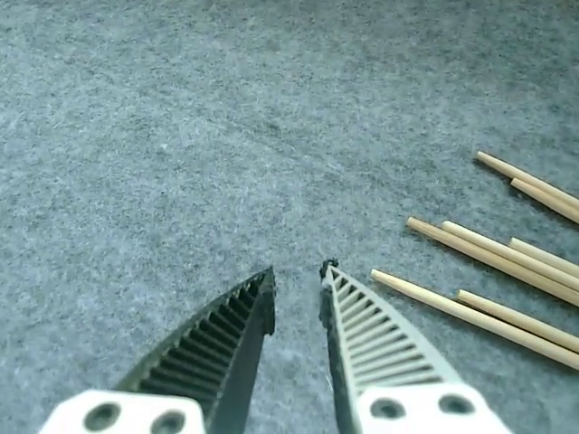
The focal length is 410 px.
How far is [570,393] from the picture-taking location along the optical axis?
0.158 metres

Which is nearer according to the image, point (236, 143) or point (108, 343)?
point (108, 343)

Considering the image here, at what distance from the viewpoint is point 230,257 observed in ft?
0.616

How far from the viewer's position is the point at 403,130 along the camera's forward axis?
0.222 metres

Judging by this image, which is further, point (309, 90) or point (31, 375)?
point (309, 90)

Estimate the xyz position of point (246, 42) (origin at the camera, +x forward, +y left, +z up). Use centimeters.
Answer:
(25.9, 2.7, 11.1)

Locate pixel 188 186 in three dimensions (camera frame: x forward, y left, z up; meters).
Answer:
(0.207, 0.051, 0.015)

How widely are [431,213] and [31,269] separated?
0.188 metres

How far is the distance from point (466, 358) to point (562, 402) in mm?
38

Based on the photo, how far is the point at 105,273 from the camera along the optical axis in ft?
0.607

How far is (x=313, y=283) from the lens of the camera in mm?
181

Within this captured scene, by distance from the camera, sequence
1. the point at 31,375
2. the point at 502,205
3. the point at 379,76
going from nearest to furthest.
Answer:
the point at 31,375 → the point at 502,205 → the point at 379,76

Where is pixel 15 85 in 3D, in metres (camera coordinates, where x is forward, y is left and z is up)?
(0.243, 0.163, 0.078)

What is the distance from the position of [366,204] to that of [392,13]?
0.488 feet

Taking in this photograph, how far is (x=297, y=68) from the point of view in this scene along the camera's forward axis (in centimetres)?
24.7

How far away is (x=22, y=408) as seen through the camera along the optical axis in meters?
0.159

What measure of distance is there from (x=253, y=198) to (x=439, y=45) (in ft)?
0.511

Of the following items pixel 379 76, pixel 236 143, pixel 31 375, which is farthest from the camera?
pixel 379 76

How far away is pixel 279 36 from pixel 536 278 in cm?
19.9

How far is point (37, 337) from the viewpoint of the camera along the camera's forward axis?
17.2 centimetres

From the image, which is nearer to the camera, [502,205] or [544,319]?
[544,319]

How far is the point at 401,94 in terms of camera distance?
0.770ft

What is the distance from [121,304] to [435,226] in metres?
0.146
